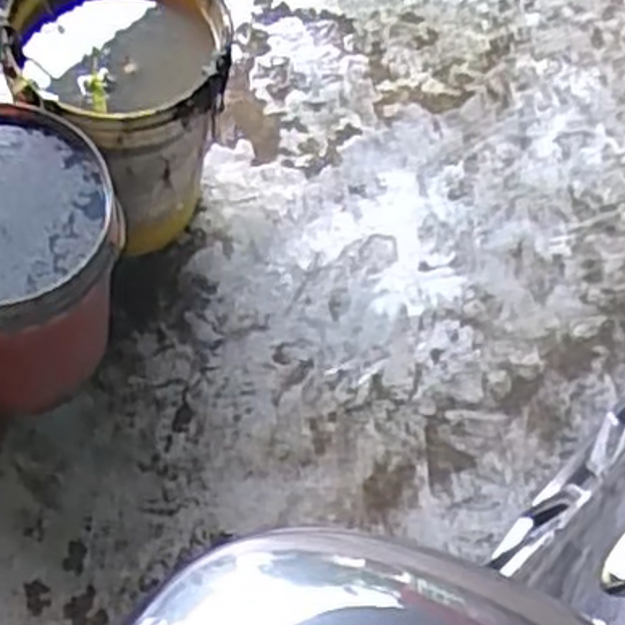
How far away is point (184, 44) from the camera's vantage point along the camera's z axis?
1.552 meters

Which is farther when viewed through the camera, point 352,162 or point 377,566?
point 352,162

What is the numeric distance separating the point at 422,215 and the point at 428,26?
19.94 inches

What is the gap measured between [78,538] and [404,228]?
0.785m

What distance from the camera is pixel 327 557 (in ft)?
1.297

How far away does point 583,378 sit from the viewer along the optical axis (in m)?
1.684

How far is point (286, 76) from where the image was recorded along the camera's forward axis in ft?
6.494

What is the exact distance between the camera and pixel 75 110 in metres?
1.347

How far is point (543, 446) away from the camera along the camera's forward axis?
1607mm

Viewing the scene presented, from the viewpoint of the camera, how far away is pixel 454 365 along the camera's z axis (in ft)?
5.436

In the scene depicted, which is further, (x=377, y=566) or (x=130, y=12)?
(x=130, y=12)

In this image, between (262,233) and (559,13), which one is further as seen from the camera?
(559,13)

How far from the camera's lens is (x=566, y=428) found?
5.343 ft

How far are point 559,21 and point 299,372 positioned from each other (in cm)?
100.2

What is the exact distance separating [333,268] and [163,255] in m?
0.290

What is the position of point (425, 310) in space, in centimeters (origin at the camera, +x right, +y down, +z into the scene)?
(18.8, -0.1, 170.3)

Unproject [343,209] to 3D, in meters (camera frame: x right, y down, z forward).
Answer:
(0.052, -0.181, 1.787)

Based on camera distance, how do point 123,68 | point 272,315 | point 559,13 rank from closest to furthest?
point 123,68
point 272,315
point 559,13

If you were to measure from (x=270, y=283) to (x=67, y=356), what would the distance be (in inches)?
17.04

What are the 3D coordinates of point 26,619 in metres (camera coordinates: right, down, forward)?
(-0.400, 0.431, 1.345)

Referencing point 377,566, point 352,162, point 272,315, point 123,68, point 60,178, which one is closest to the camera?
point 377,566

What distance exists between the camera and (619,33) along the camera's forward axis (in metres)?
2.126

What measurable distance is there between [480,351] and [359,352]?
20.5 centimetres
